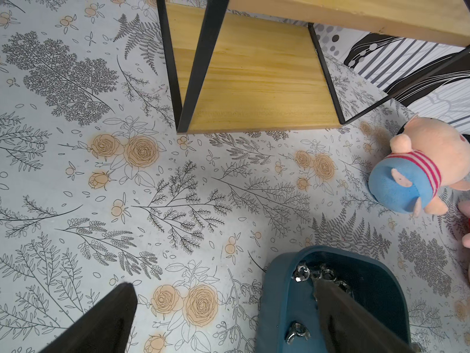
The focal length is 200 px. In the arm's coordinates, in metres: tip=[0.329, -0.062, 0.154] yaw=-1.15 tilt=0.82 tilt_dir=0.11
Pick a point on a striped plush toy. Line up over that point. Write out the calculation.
Striped plush toy: at (430, 161)
Going straight down, the gripper lands at: (181, 262)
Offset right in the image ≈ 0.368 m
Offset up in the image ≈ 0.131 m
Image right, in the arm's axes = (cos(yaw), sin(yaw)) = (cos(-1.15), sin(-1.15)) = (0.408, -0.913)
Image up, in the arm's axes = (-sin(yaw), cos(yaw)) = (0.913, 0.408)
Move = offset right × image right + offset up × image up = 0.368 × (0.408, -0.913) + 0.131 × (0.913, 0.408) = (0.270, -0.283) m
Target = tip + move = (0.329, -0.062) + (0.270, -0.283) = (0.599, -0.345) m
Length of the move = √(0.270² + (-0.283)²) = 0.391 m
Lined up already (within 0.02 m)? 0.391 ≥ 0.02, so no
